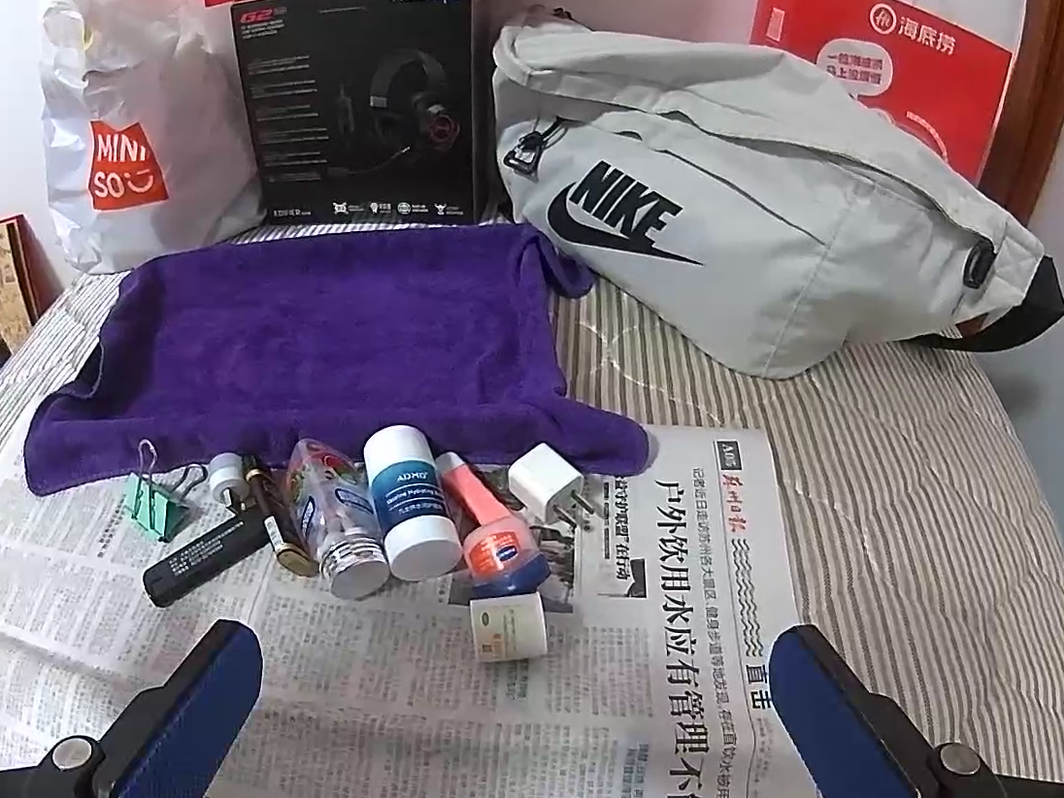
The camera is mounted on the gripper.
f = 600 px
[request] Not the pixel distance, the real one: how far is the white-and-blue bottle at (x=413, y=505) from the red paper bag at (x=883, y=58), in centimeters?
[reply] 49.4 centimeters
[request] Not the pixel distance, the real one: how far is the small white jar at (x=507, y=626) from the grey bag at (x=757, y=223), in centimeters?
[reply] 27.0 centimeters
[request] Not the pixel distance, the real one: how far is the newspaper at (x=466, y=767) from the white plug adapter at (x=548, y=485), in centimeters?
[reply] 14.1 centimeters
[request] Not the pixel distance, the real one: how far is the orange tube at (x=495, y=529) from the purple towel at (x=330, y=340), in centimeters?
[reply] 21.0 centimeters
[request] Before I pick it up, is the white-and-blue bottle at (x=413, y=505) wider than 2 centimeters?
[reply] yes
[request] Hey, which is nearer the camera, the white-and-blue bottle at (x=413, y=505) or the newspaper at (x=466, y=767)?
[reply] the newspaper
